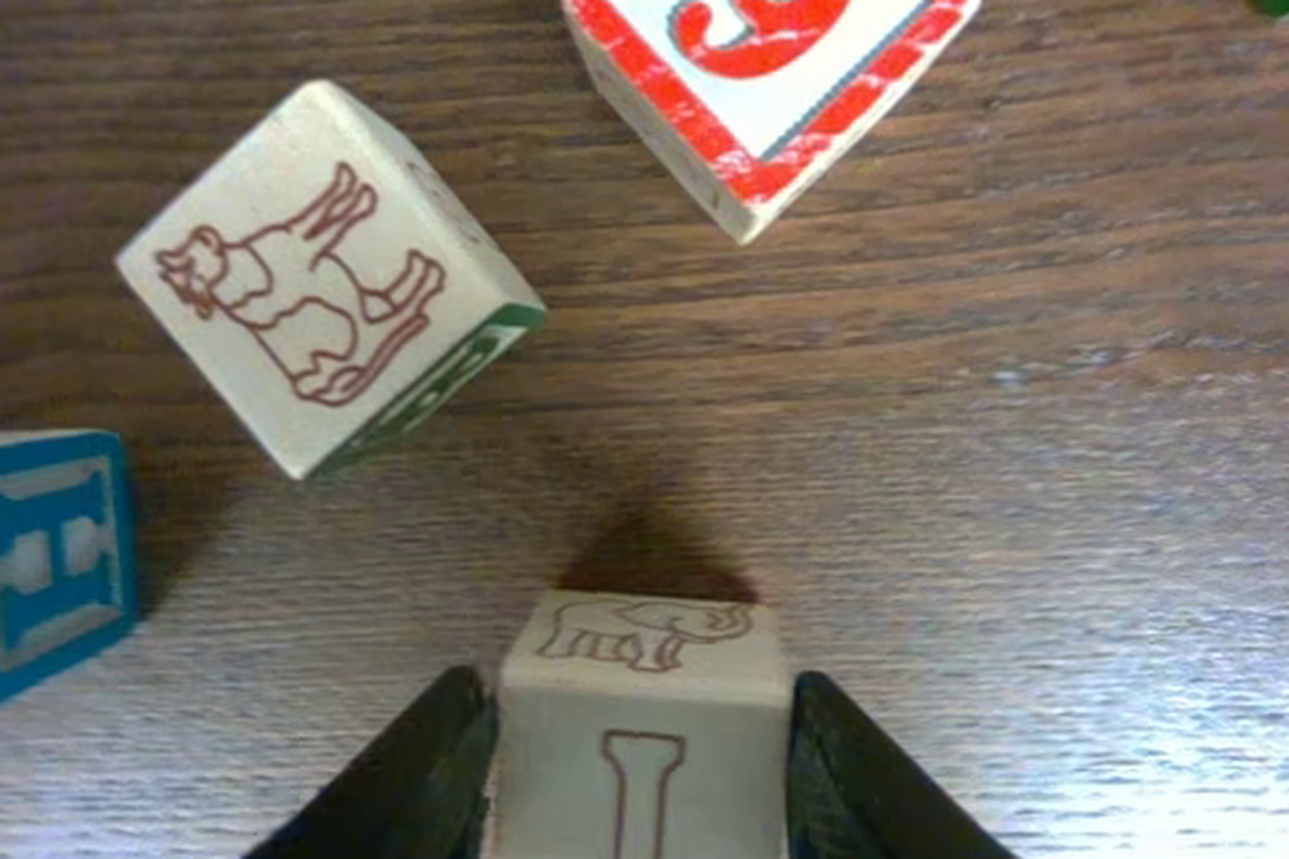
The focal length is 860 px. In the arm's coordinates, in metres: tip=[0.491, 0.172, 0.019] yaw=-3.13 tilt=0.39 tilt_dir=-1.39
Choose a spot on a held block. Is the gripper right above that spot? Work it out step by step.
Held block: at (640, 722)
Going straight down, the gripper lands at: (629, 713)
Gap right in the picture ≈ 0.002 m
Gap up in the picture ≈ 0.002 m
Picture right, in the arm's axes = (cos(yaw), sin(yaw)) = (cos(-3.13), sin(-3.13)) = (-1.000, -0.012)
Picture up, in the arm's axes = (-sin(yaw), cos(yaw)) = (0.012, -1.000)
Move = gap right × picture right + gap up × picture up = 0.002 × (-1.000, -0.012) + 0.002 × (0.012, -1.000) = (-0.002, -0.002) m
Target = tip + move = (0.491, 0.172) + (-0.002, -0.002) = (0.489, 0.170) m
Length of the move = √((-0.002)² + (-0.002)²) = 0.003 m
Lined up (within 0.02 m)? 0.003 < 0.02, so yes
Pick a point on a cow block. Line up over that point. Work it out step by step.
Cow block: at (327, 274)
Going straight down, the gripper lands at: (629, 713)
Gap right in the picture ≈ -0.030 m
Gap up in the picture ≈ 0.047 m
Picture right, in the arm's axes = (cos(yaw), sin(yaw)) = (cos(-3.13), sin(-3.13)) = (-1.000, -0.012)
Picture up, in the arm's axes = (-sin(yaw), cos(yaw)) = (0.012, -1.000)
Move = gap right × picture right + gap up × picture up = -0.030 × (-1.000, -0.012) + 0.047 × (0.012, -1.000) = (0.031, -0.047) m
Target = tip + move = (0.491, 0.172) + (0.031, -0.047) = (0.522, 0.125) m
Length of the move = √(0.031² + (-0.047)²) = 0.056 m
Lined up before moving (within 0.02 m)? 0.056 ≥ 0.02, so no
